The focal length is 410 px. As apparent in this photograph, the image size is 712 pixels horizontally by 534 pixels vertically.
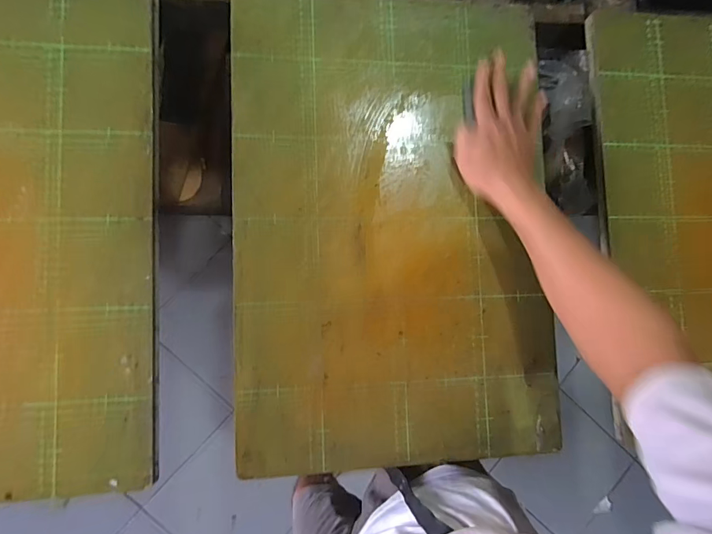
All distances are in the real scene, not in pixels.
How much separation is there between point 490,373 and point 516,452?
0.099 metres

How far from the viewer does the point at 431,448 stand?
477 millimetres

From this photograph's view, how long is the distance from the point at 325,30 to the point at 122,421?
1.726 ft

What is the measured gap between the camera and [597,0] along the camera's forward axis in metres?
0.603

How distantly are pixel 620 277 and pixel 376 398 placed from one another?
29.5 cm

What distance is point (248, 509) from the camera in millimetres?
1287

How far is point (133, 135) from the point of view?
1.673ft

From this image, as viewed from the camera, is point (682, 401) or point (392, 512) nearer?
point (682, 401)

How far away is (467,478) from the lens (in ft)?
1.802

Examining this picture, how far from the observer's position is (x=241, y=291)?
48.8cm

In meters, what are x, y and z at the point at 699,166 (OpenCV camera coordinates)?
(0.505, -0.146, 0.569)

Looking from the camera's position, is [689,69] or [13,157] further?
[689,69]

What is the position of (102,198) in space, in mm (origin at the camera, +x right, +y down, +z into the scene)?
(-287, -76, 497)

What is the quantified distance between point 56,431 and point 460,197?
53.6 cm

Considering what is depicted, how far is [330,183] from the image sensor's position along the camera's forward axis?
515mm

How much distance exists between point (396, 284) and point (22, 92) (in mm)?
476

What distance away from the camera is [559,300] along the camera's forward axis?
43.4cm

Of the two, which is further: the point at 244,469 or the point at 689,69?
the point at 689,69

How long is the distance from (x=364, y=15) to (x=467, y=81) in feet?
0.518

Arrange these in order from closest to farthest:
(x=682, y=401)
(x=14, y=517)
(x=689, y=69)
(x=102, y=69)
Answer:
(x=682, y=401)
(x=102, y=69)
(x=689, y=69)
(x=14, y=517)

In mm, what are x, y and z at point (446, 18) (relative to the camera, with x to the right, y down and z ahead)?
(122, -325, 550)

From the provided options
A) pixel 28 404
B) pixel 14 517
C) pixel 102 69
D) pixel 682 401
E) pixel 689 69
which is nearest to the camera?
pixel 682 401

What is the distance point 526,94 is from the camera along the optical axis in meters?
0.521
